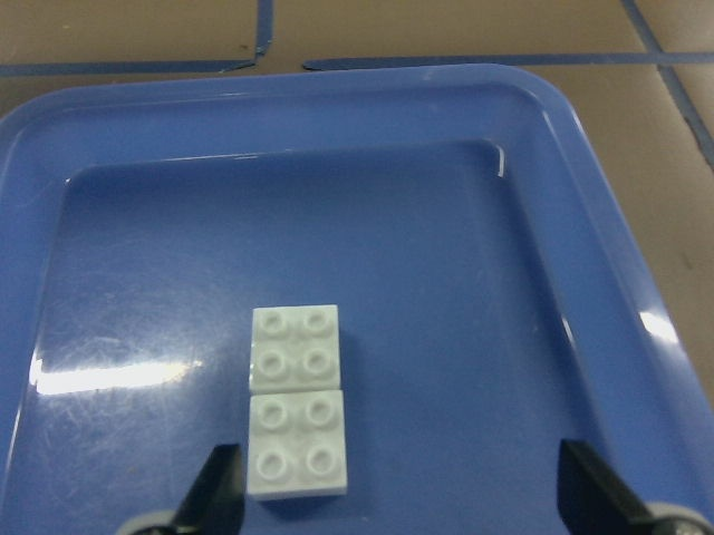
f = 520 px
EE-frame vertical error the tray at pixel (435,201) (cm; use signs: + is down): -8
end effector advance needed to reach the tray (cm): 10
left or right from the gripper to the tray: right
